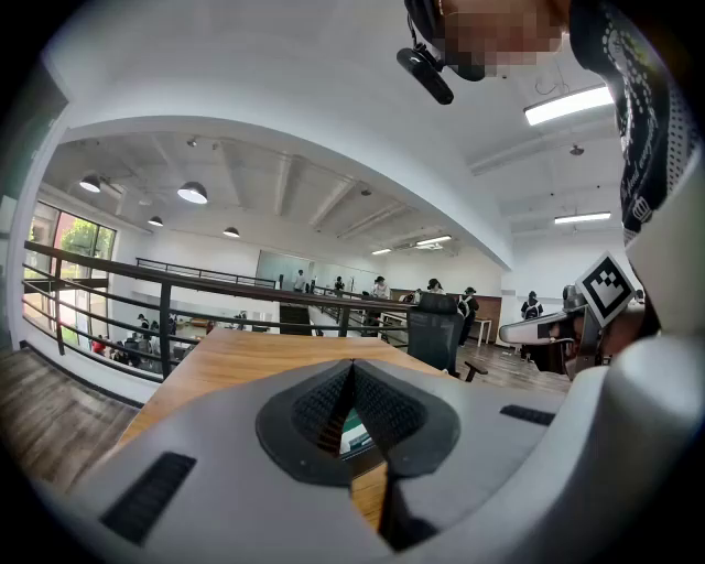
direct distance the spot at pixel (x=364, y=357)–the spot at pixel (x=479, y=338) (m):
4.84
depth of the spot at pixel (x=195, y=256) (m):
4.58
nearest to cam (the spot at pixel (x=479, y=338)|the spot at pixel (x=453, y=286)):
spot at pixel (x=479, y=338)
the spot at pixel (x=204, y=251) depth (m):
4.72
viewer distance to the spot at pixel (x=326, y=208) (m):
4.88
